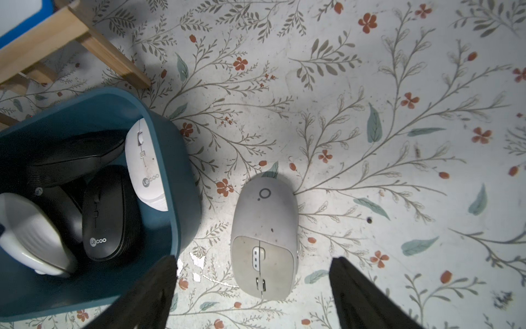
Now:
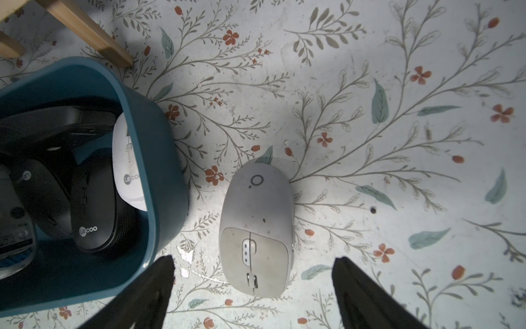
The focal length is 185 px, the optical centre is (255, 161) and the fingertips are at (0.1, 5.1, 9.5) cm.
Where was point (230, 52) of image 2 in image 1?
[240, 77]
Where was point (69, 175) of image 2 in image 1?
[80, 190]
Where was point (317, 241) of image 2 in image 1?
[319, 248]
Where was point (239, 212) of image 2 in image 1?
[250, 222]
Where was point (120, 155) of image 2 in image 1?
[135, 163]
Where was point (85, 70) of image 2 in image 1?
[115, 97]
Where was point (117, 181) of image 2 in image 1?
[135, 186]
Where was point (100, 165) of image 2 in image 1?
[111, 180]
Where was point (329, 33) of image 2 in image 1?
[329, 62]
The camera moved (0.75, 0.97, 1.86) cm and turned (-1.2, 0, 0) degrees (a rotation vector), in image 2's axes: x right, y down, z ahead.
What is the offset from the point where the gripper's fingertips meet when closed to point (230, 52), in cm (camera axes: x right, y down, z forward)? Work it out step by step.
In image 1: (240, 77)
Lens distortion: small
Without the rotation = (240, 77) rotated by (1.2, 0, 0) degrees = (240, 72)
Disparity in y = 72 − 52 = 20 px
Pixels from centre = 72 − 161 = -89 px
Depth = (focal length × move down − pixels from centre × move ahead) ÷ disparity = (185 × 0.97 − (-89) × 1.86) ÷ 20 = (179.45 − (-165.54)) ÷ 20 = 344.99 ÷ 20 = 17.2 cm
Right of the camera ≈ -2.3 cm
Down from the camera ≈ -9.5 cm
From the fingertips = (right, down, depth) − fingertips = (-2.3, -9.5, 17.2) − (0.1, 5.1, 9.5) = (-2.4, -14.6, 7.7) cm
Is that point where the fingertips would close? no
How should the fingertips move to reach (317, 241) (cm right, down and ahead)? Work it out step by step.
In image 1: (319, 248)
Lens distortion: small
Without the rotation = (319, 248) rotated by (1.2, 0, 0) degrees = (318, 243)
Disparity in y = 243 − 241 = 2 px, too small to triangulate
Depth by eye ≈ 16.9 cm
Right of the camera ≈ 5.7 cm
Down from the camera ≈ 6.8 cm
From the fingertips = (right, down, depth) − fingertips = (5.7, 6.8, 16.9) − (0.1, 5.1, 9.5) = (5.6, 1.7, 7.4) cm
Is that point where the fingertips would close? no
